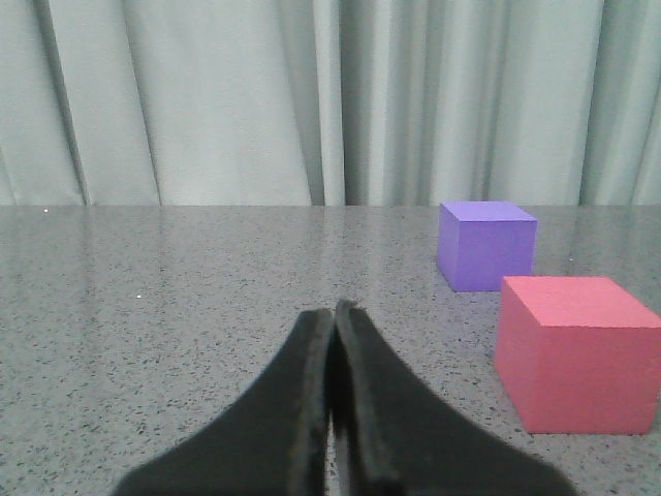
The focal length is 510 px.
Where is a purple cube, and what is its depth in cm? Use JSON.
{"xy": [485, 237], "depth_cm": 39.6}
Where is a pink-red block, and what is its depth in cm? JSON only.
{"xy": [579, 343], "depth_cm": 23.7}
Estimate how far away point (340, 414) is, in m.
0.097
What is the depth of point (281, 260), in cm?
47.8
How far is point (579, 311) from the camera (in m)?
0.248
